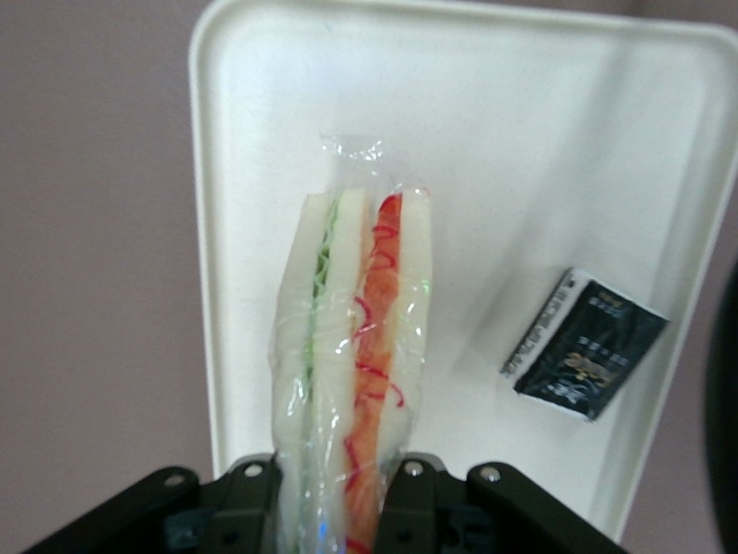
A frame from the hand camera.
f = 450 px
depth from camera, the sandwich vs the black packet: closer
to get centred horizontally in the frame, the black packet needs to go left.
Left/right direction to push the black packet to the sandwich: left.
